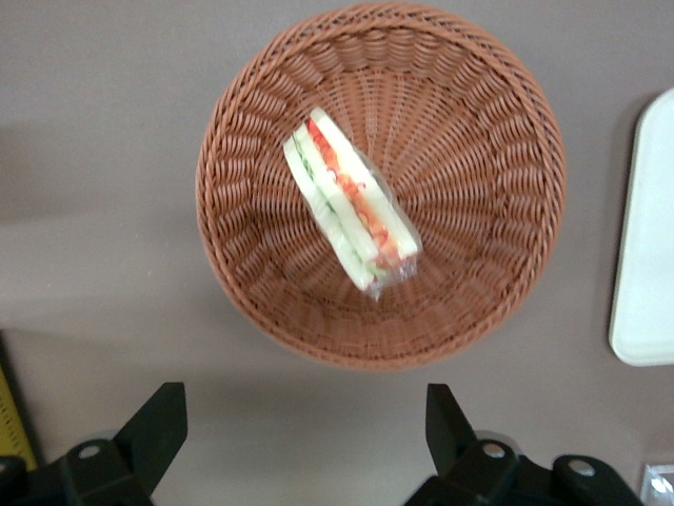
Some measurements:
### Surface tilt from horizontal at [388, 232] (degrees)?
37 deg

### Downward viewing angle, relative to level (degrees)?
73 deg

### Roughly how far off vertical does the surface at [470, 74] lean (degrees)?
26 deg

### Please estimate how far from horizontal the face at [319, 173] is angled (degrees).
49 deg

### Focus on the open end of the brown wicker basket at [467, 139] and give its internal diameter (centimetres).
27 cm

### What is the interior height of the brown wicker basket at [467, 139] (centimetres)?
4 cm

